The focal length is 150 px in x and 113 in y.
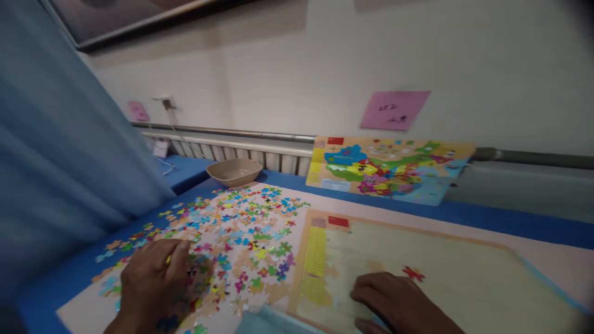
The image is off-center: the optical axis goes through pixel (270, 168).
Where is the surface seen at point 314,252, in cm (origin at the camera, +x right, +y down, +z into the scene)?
(10.1, 25.6, 33.6)

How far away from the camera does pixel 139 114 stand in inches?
36.34

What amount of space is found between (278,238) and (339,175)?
367 millimetres

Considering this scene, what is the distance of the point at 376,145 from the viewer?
0.487 metres

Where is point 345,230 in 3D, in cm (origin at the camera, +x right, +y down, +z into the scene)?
(20.0, 22.1, 38.9)

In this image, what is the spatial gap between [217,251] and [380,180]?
575 millimetres

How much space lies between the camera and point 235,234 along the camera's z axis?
1.283 feet

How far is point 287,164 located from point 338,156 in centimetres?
23.3

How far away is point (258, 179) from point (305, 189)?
8.56 inches

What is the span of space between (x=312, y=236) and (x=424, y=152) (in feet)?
1.538

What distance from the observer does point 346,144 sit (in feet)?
1.702

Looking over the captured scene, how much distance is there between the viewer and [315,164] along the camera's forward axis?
59.4 cm

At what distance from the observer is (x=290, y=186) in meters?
0.603

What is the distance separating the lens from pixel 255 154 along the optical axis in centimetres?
74.2

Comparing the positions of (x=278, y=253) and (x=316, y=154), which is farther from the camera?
(x=316, y=154)

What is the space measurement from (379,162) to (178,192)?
2.469ft

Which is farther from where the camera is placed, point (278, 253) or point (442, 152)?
point (442, 152)

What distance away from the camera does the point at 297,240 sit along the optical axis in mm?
369

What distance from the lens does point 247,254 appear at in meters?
0.337

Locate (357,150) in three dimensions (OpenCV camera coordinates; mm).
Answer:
(303, -86, 512)

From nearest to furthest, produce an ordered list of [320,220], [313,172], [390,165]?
[320,220] < [390,165] < [313,172]

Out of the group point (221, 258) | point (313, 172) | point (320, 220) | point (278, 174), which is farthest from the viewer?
point (278, 174)

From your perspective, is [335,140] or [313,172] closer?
[335,140]
